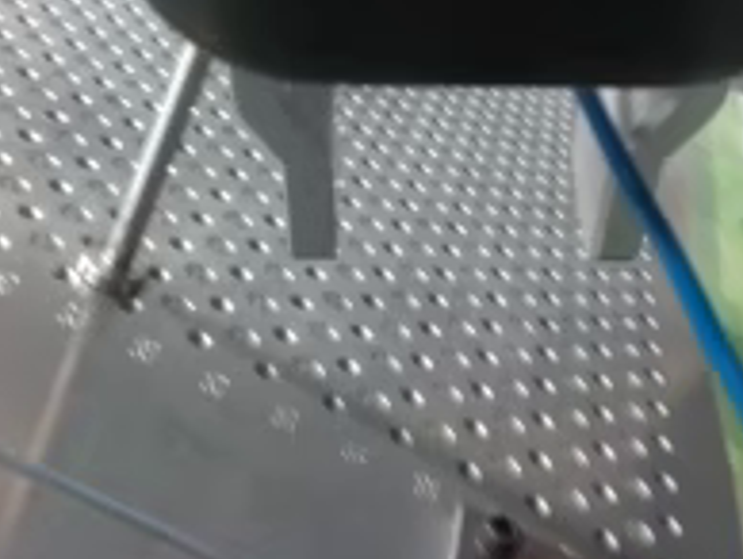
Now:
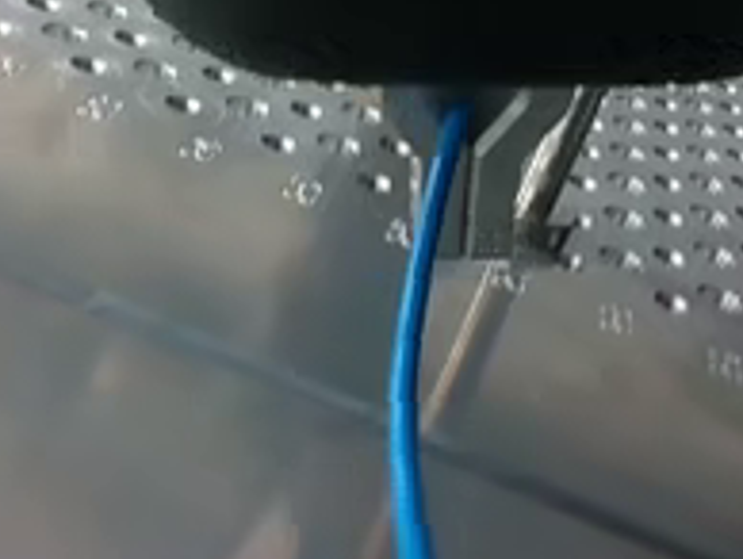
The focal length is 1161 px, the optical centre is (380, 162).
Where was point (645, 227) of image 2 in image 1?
[217, 281]
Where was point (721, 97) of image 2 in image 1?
[360, 172]
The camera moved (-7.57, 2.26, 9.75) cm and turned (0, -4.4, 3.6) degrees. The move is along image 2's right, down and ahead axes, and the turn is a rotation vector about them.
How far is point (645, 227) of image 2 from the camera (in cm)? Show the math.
In image 1: (217, 281)
Lens distortion: small
Corrected for the turn = (217, 281) rotated by (0, 4.4, -3.6) degrees = (315, 287)
Shift in x = 315 - 645 = -330 px
Pixels from centre = 315 - 380 = -65 px
Depth = (focal length · move right - pixels from centre · move ahead) / shift = (1161 · (-7.57) - (-65) · 9.75) / (-330) = (-8788.77 - (-633.75)) / (-330) = -8155.02 / (-330) = 24.7 cm
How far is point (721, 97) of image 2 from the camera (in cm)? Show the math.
In image 1: (360, 172)
Lens distortion: small
Corrected for the turn = (360, 172) rotated by (0, 4.4, -3.6) degrees = (450, 170)
Shift in x = 450 - 721 = -271 px
Pixels from centre = 450 - 380 = 70 px
Depth = (focal length · move right - pixels from centre · move ahead) / shift = (1161 · (-7.57) - 70 · 9.75) / (-271) = (-8788.77 - 682.5) / (-271) = -9471.27 / (-271) = 34.9 cm
